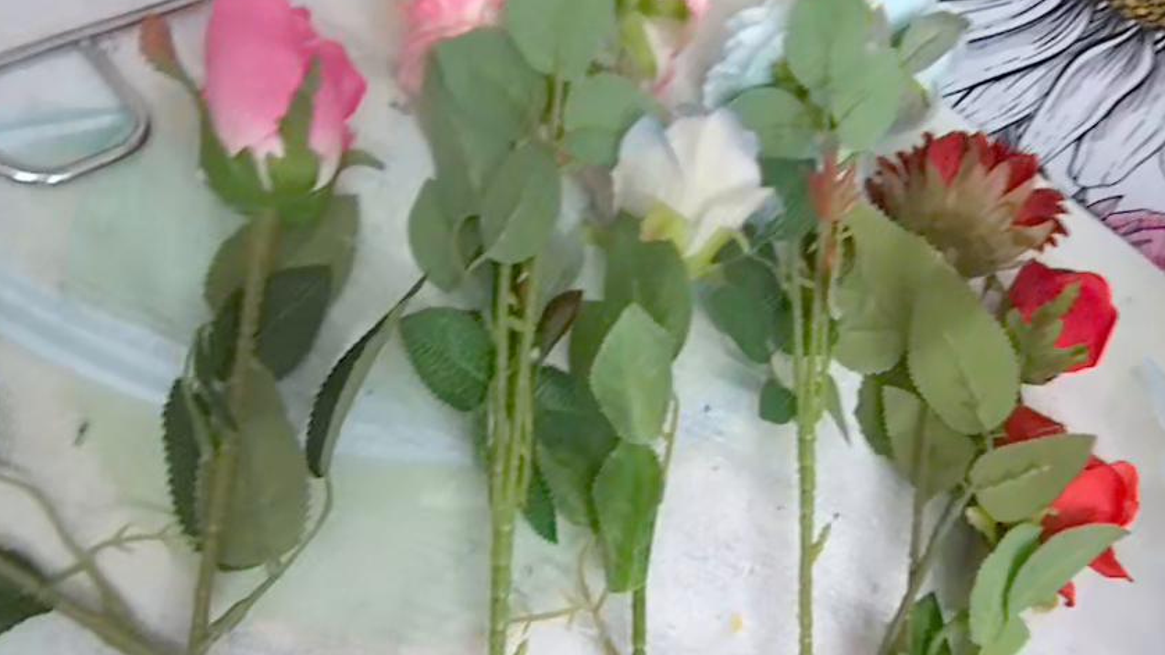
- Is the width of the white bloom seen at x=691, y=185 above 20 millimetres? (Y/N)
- Y
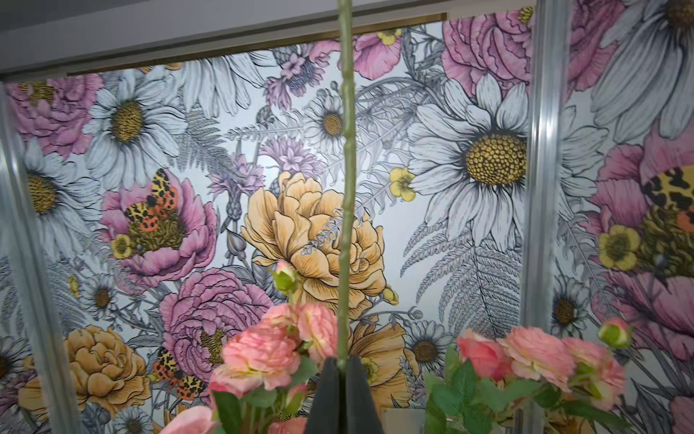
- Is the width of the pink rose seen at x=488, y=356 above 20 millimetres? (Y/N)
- Y
